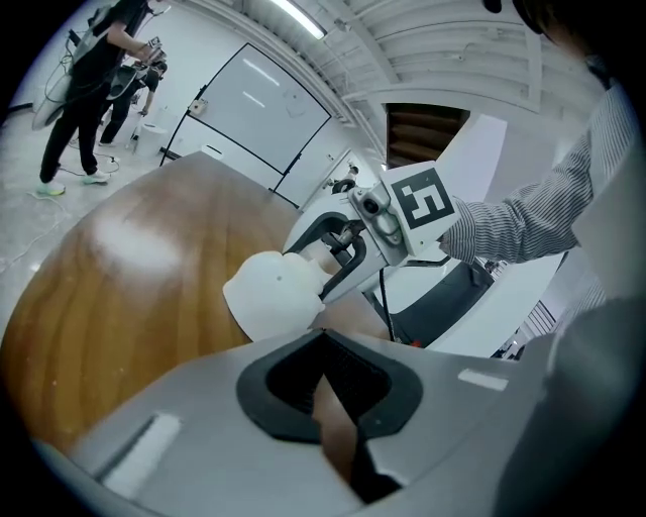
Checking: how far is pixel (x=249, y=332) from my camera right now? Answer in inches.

5.3 in

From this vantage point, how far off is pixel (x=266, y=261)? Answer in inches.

5.3 in

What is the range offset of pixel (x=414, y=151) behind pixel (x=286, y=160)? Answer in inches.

13.6 in

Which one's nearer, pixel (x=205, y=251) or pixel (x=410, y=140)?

pixel (x=205, y=251)

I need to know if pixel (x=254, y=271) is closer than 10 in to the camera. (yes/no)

yes

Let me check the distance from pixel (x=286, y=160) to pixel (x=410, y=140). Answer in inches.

79.1 in

